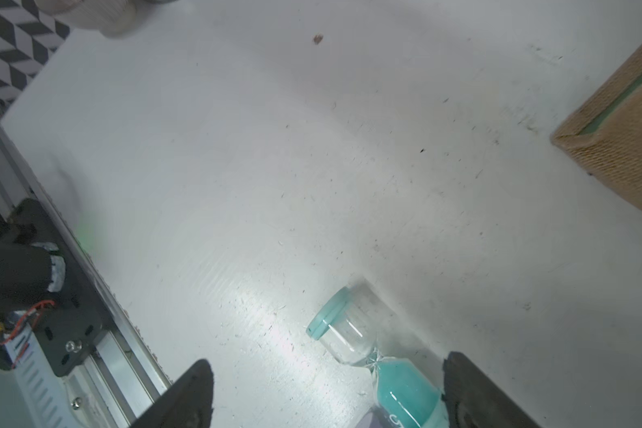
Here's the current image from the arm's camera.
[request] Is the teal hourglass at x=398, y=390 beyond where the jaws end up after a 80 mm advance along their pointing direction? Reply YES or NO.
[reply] NO.
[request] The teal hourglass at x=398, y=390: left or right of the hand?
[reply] right
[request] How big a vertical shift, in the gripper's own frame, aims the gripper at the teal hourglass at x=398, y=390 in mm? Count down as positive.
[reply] 91
